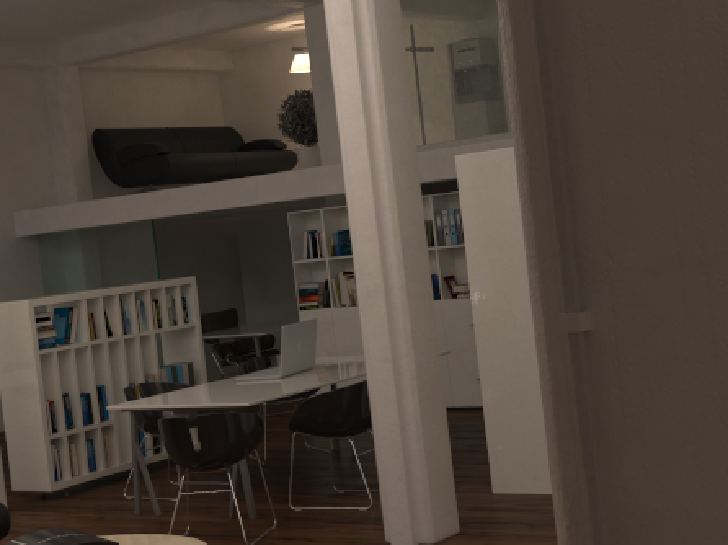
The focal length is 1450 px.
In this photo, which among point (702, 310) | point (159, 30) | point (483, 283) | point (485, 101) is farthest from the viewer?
point (159, 30)

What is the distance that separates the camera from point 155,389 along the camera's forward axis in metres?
13.5

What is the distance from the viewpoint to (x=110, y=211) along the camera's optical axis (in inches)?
745

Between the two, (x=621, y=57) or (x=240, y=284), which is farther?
(x=240, y=284)

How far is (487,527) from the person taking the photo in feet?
34.0

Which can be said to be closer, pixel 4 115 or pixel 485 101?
pixel 485 101

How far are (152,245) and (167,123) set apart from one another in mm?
4209

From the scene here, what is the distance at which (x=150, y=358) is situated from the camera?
1466 centimetres

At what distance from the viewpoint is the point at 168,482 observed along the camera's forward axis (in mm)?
13823

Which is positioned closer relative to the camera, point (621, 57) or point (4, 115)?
point (621, 57)

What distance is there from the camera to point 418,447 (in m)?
9.98

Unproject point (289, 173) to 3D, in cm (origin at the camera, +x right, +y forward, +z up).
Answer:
(-89, 1720, 118)

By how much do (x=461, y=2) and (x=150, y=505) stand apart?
7.33 m

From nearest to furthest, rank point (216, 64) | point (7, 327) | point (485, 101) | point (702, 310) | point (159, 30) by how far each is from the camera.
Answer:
point (702, 310) → point (7, 327) → point (485, 101) → point (159, 30) → point (216, 64)

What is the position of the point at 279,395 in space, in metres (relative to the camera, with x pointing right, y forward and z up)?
(-0.69, 11.73, -1.00)

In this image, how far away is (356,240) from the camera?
1003 centimetres

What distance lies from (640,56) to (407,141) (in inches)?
317

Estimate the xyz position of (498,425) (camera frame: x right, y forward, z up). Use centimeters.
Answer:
(106, 1152, -121)

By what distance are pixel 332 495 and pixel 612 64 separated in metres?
10.4

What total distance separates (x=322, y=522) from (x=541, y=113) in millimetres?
9250

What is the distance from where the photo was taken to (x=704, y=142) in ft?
6.64

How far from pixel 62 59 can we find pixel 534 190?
1900 centimetres

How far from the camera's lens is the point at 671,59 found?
6.69 feet
